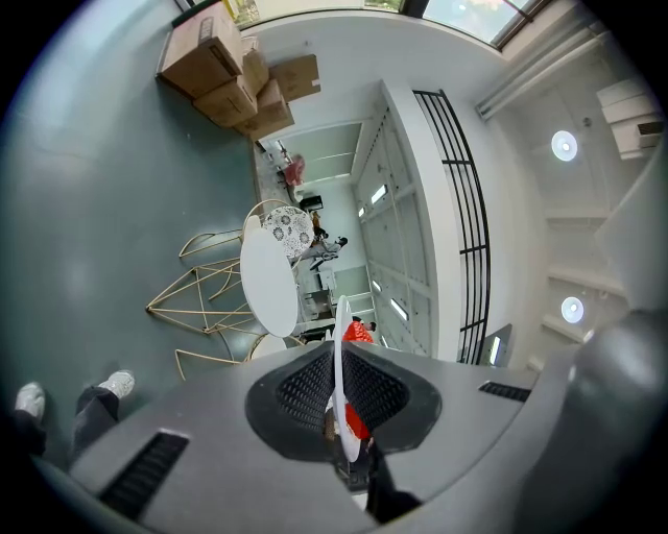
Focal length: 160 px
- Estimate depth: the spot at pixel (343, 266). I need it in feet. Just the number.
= 21.3
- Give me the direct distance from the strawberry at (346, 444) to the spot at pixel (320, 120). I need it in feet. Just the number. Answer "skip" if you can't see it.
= skip
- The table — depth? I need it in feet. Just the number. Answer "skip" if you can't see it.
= 2.1
